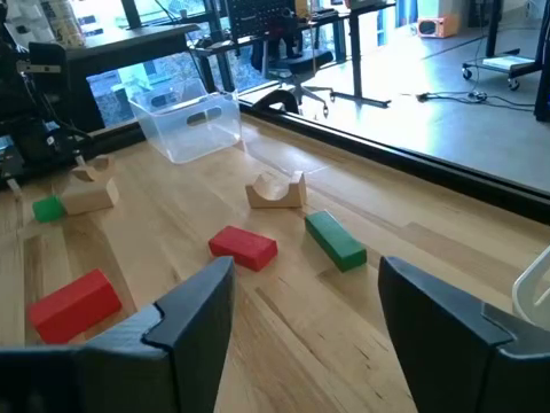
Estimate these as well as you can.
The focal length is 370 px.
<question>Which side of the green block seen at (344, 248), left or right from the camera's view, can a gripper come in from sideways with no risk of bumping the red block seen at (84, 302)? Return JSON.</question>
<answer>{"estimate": "right"}</answer>
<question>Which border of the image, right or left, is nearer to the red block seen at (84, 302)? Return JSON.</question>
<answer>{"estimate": "left"}</answer>
